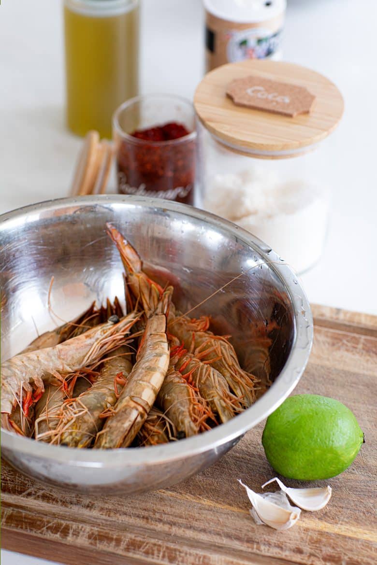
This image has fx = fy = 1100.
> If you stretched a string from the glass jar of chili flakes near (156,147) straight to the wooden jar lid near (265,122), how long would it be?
Approx. 106mm.
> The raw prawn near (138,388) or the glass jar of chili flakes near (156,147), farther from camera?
The glass jar of chili flakes.
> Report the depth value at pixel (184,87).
Approx. 1068mm.
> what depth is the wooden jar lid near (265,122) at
Approx. 778mm.
